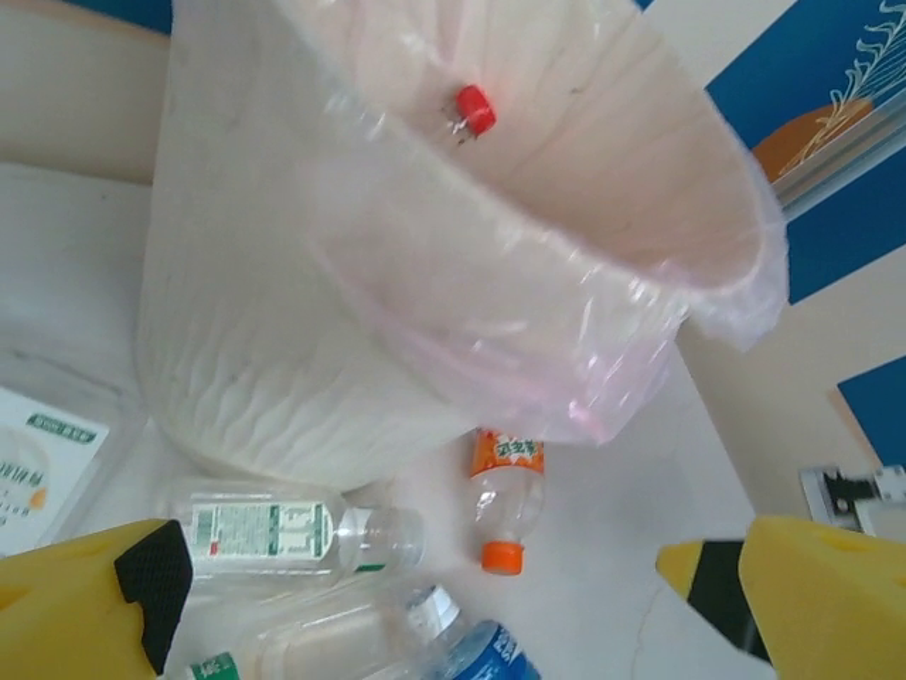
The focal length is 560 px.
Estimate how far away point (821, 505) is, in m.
0.335
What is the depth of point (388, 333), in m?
0.178
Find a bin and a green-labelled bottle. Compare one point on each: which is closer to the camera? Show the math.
Bin: at (255, 312), depth ≈ 20.2 cm
Green-labelled bottle: at (283, 531), depth ≈ 30.2 cm
Compare the depths: 20.2 < 30.2
Answer: bin
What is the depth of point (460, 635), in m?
0.340
